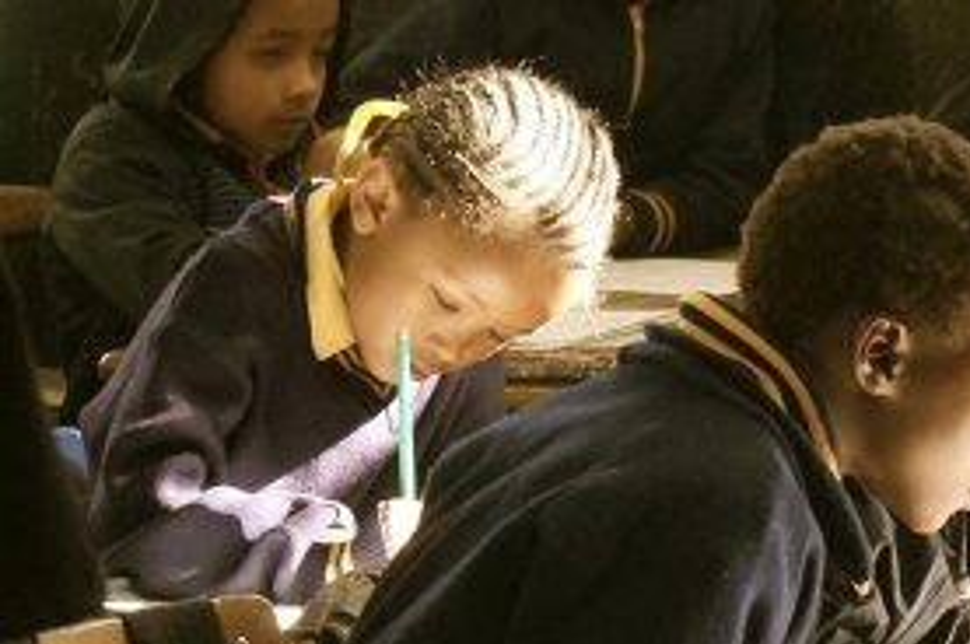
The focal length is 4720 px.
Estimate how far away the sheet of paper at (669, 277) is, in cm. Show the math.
Opposite edges: (601, 277), (736, 277)
Physical size: about 18.4 cm
Apparent size = 736 - 601 = 135 px
Depth = focal length * physical size / apparent size = 4720 * 18.4 / 135 = 643.3 cm
